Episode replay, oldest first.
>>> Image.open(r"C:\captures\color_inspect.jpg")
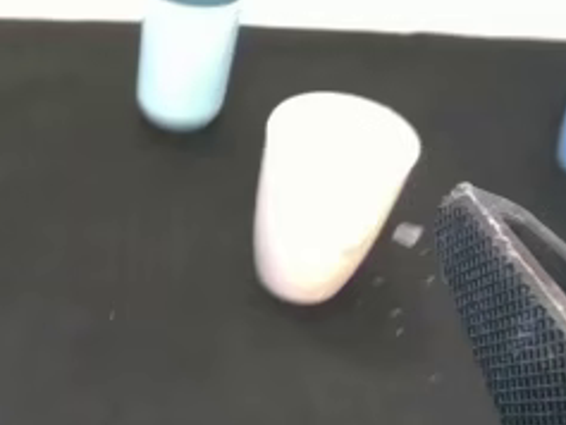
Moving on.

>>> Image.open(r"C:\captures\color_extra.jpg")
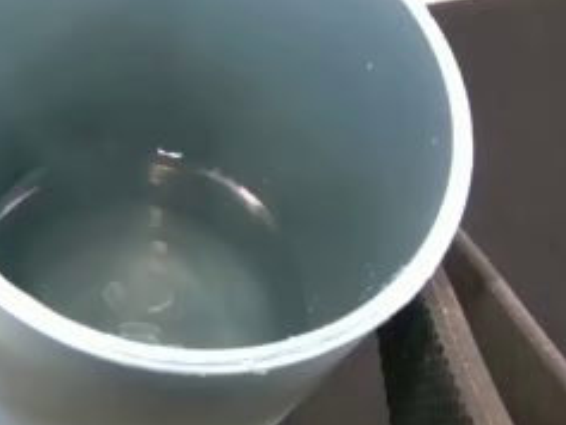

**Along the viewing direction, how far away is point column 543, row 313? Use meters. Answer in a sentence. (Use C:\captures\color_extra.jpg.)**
Seen from the camera, point column 543, row 313 lies at a depth of 0.337 metres.

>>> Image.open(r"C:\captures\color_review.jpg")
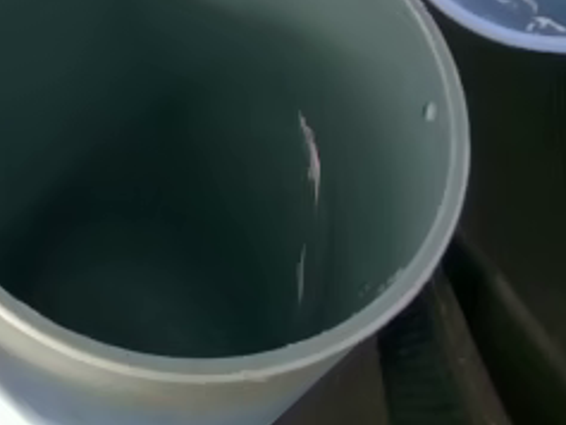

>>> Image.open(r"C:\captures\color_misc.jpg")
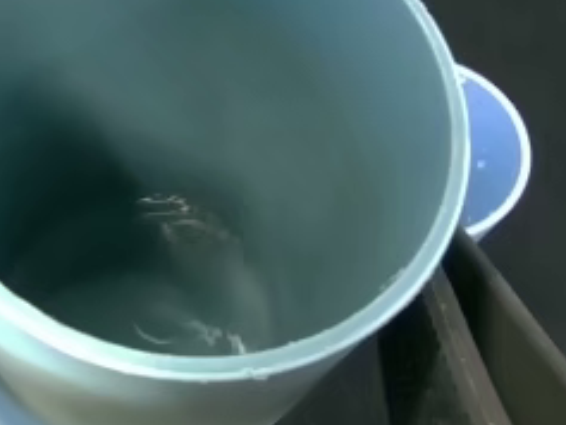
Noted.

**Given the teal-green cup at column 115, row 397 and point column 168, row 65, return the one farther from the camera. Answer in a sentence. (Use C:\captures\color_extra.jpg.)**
In terms of distance to the camera, between the teal-green cup at column 115, row 397 and point column 168, row 65 the larger belongs to point column 168, row 65.

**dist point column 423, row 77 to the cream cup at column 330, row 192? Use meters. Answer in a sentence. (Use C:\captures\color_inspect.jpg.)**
Point column 423, row 77 and the cream cup at column 330, row 192 sit about 0.348 metres from each other.

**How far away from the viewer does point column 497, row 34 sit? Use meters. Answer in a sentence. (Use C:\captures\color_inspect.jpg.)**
As far as I can tell, point column 497, row 34 is 0.813 metres from the camera.

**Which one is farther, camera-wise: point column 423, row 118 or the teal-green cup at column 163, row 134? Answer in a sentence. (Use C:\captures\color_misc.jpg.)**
As for point column 423, row 118 and the teal-green cup at column 163, row 134, the farther away is the teal-green cup at column 163, row 134.

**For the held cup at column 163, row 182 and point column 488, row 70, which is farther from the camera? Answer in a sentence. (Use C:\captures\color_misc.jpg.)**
Depth comparison of the held cup at column 163, row 182 and point column 488, row 70: the farther is point column 488, row 70.

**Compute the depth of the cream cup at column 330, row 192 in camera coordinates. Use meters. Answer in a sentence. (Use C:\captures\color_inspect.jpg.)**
Along the camera's viewing axis, the cream cup at column 330, row 192 is 0.414 metres out.

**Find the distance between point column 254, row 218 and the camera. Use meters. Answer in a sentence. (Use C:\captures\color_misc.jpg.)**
Looking through the camera, point column 254, row 218 is about 0.152 metres away.

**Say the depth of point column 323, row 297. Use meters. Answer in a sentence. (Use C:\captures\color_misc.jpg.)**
The camera is separated from point column 323, row 297 by 0.136 metres.

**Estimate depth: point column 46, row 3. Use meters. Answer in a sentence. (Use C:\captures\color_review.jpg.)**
Point column 46, row 3 lies at roughly 0.114 metres from the camera.

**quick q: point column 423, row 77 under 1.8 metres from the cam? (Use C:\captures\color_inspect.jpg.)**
Yes

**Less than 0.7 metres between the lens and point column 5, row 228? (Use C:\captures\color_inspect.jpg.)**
Yes

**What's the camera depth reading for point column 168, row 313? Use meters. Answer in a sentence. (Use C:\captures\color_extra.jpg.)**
The z-distance from the camera to point column 168, row 313 is 0.135 metres.

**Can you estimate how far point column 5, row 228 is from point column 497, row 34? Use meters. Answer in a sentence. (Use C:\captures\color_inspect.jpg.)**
A string stretched from point column 497, row 34 to point column 5, row 228 would measure 0.528 metres.

